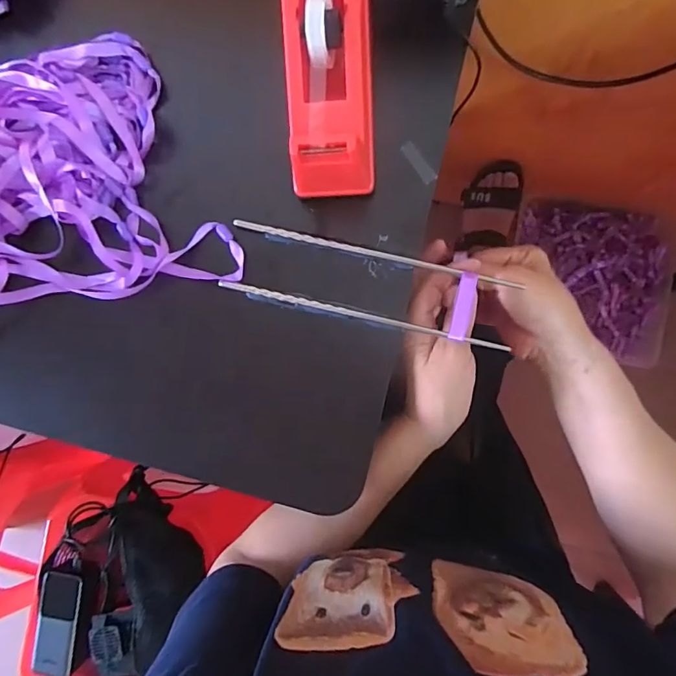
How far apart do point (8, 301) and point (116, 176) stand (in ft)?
0.435

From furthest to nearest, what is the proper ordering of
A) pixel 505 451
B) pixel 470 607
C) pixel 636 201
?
pixel 636 201
pixel 505 451
pixel 470 607

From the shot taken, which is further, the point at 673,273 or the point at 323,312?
the point at 673,273

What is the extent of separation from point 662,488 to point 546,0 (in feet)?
1.581

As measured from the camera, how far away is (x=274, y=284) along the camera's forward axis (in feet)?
1.288

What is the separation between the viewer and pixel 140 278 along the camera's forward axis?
0.376m

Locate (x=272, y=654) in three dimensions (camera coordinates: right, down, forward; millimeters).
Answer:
(-37, 179, 271)

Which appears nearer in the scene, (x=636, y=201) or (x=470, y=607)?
(x=470, y=607)

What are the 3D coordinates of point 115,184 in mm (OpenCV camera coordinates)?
(-178, -123, 385)

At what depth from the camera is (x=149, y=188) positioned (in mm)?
400

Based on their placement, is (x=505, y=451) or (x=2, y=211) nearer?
(x=2, y=211)

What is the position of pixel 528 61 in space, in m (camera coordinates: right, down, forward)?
(0.228, -0.331, 0.575)

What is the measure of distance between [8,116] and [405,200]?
33.9cm

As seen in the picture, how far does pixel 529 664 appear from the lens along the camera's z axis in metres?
0.272

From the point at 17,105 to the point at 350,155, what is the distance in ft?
0.947

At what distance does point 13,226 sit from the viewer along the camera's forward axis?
0.397 meters

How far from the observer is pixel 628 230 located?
37.22 inches

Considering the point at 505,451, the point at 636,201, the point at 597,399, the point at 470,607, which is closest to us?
the point at 470,607

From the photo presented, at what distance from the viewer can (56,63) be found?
38.6cm

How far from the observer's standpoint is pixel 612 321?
936 mm

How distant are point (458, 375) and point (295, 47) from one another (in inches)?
9.96

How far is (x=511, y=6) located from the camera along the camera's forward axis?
50.9cm

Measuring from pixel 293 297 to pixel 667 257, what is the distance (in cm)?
89.9
